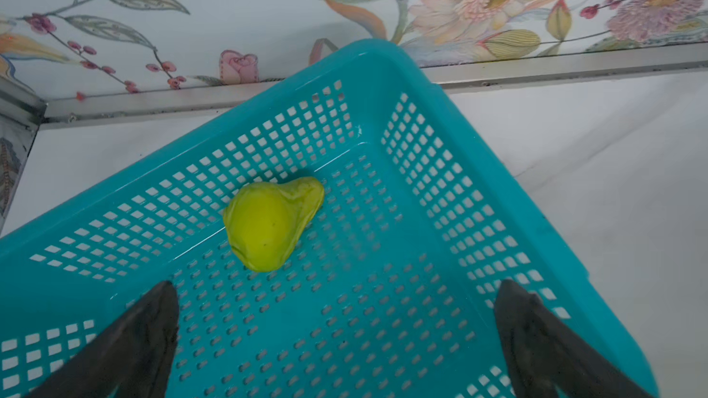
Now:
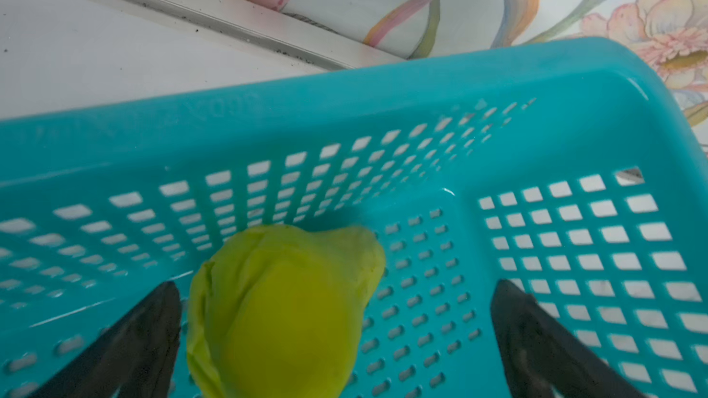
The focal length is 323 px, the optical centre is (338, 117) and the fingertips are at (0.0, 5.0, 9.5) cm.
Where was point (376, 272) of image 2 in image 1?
[314, 193]
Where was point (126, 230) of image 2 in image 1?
[174, 200]
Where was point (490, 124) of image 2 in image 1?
[330, 100]
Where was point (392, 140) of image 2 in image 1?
[271, 125]
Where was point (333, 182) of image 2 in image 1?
[266, 154]
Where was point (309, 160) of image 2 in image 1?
[238, 145]
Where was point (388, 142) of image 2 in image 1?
[270, 127]
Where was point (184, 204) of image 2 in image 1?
[188, 183]
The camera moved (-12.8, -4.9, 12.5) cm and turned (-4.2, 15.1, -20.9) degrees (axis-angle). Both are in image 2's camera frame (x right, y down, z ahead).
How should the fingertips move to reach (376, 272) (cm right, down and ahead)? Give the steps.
Match in image 1: (314, 193)
Lens distortion: small
Corrected for the turn = (314, 193) rotated by (4.2, -15.1, 20.9) degrees = (204, 143)
Disparity in x = 204 - 376 = -172 px
Pixels from centre = 204 - 338 = -134 px
Depth = (focal length * move right - pixels from centre * move ahead) / disparity = (323 * (-12.8) - (-134) * 12.5) / (-172) = (-4134.4 - (-1675)) / (-172) = -2459.4 / (-172) = 14.3 cm
Right of the camera ≈ 1.7 cm
Down from the camera ≈ 6.4 cm
Offset = (right, down, depth) - fingertips = (1.7, 6.4, 14.3) - (0.0, 5.0, 9.5) = (1.7, 1.4, 4.8) cm
Would the fingertips close on that exact spot? no
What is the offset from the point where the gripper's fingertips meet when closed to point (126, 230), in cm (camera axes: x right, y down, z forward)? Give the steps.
Match in image 1: (174, 200)
Lens distortion: small
Corrected for the turn = (174, 200) rotated by (4.2, -15.1, 20.9) degrees = (31, 97)
Disparity in y = 97 - 230 = -133 px
Pixels from centre = 97 - 117 = -20 px
Depth = (focal length * move down - pixels from centre * move ahead) / disparity = (323 * (-4.9) - (-20) * 12.5) / (-133) = (-1582.7 - (-250)) / (-133) = -1332.7 / (-133) = 10.0 cm
Right of the camera ≈ -6.6 cm
Down from the camera ≈ 3.3 cm
Offset = (right, down, depth) - fingertips = (-6.6, 3.3, 10.0) - (0.0, 5.0, 9.5) = (-6.6, -1.7, 0.5) cm
Would the fingertips close on that exact spot? no
